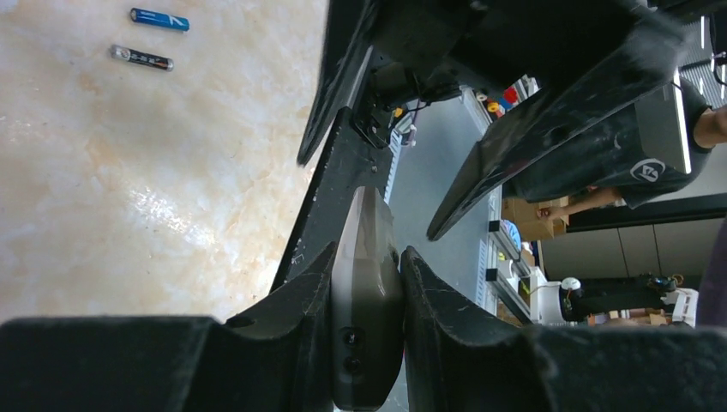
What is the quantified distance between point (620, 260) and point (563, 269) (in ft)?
1.407

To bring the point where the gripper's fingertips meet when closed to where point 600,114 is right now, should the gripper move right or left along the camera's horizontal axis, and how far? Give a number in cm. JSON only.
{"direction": "right", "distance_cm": 8.7}

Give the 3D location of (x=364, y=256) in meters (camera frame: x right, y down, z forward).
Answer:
(-0.001, 0.014, 0.106)

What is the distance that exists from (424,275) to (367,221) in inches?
0.93

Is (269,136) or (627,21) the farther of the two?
(269,136)

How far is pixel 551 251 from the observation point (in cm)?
319.8

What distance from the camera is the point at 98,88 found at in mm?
259

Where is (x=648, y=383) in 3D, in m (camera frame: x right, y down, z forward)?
(0.023, 0.015, 0.030)

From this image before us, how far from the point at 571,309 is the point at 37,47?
1096 mm

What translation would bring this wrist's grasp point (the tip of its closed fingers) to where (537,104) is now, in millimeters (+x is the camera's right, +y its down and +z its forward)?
(70, -62, 5)

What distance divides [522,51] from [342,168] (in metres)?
0.328

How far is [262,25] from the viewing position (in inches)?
15.65

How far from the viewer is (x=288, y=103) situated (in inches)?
16.22

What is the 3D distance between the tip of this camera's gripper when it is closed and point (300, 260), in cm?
25.3

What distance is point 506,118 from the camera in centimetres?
17.9

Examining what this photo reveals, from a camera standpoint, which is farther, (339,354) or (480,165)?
(480,165)

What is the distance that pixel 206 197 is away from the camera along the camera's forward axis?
315 millimetres

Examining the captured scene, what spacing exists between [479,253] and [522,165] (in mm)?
667

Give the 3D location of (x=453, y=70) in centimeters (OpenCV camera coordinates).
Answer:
(4.2, -6.8, 18.7)

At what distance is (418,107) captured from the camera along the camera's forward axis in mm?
638

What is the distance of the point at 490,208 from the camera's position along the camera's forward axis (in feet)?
2.929

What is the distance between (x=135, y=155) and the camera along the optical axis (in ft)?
0.896

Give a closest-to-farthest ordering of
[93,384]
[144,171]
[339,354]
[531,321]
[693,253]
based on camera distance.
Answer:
[93,384] < [339,354] < [144,171] < [531,321] < [693,253]

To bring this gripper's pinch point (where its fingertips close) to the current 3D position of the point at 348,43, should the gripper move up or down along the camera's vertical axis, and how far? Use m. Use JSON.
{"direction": "up", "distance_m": 0.086}

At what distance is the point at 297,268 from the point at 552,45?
308 millimetres

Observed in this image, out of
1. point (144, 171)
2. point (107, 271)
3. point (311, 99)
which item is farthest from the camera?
point (311, 99)

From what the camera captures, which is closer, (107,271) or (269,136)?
(107,271)
